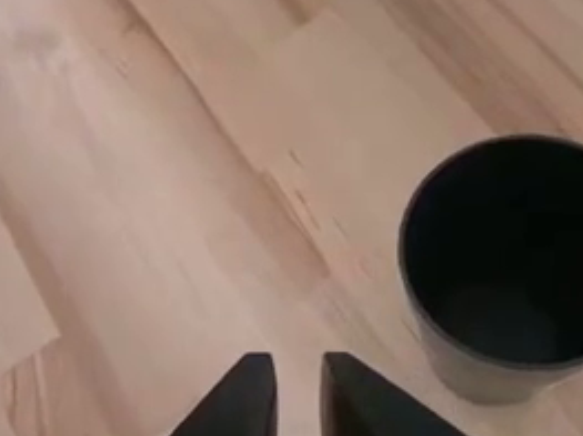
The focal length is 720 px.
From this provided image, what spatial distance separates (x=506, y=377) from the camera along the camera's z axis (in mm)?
235

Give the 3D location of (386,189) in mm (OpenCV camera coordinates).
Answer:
(49, -15, 385)

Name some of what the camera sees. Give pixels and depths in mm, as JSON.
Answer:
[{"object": "black cup", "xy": [526, 264], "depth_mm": 316}]

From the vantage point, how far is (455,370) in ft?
0.89

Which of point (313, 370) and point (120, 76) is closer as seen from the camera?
point (313, 370)

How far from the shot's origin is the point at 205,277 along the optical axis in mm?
380

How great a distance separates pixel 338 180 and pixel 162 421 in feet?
0.52

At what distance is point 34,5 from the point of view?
1.569 ft

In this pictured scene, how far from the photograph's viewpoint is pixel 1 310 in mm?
392

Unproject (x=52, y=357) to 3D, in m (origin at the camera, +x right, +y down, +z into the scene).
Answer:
(-0.131, 0.076, 0.376)

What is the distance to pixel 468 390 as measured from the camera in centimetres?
30.6

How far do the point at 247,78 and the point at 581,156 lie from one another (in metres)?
0.23

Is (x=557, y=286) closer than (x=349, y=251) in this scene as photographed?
Yes

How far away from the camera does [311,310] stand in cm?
36.4

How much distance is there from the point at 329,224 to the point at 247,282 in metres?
0.05

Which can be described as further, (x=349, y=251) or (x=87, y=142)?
(x=87, y=142)

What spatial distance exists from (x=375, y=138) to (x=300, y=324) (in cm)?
11.1

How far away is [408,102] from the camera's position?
402mm
